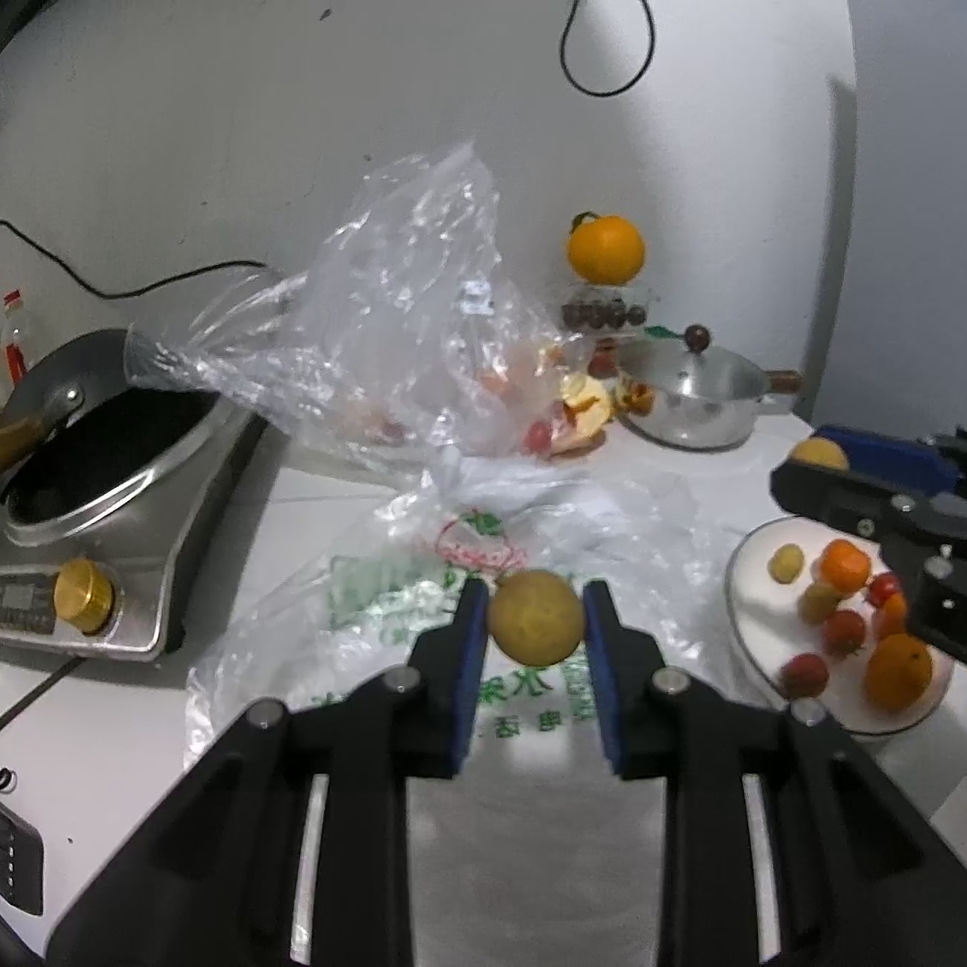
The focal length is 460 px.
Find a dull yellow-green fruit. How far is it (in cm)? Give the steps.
Location: (535, 615)
Edge pixels: (536, 569), (536, 668)
Size in the image = 668 − 569 = 99 px
True size ≈ 2.5 cm
Depth = focal length × true size / size in the image = 460 × 2.5 / 99 = 11.6 cm
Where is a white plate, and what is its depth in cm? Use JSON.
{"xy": [747, 587], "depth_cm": 25.8}
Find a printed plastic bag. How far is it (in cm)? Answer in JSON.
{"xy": [402, 595], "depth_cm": 26.7}
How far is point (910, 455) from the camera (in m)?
0.115
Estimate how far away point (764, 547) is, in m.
0.277
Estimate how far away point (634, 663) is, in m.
0.084
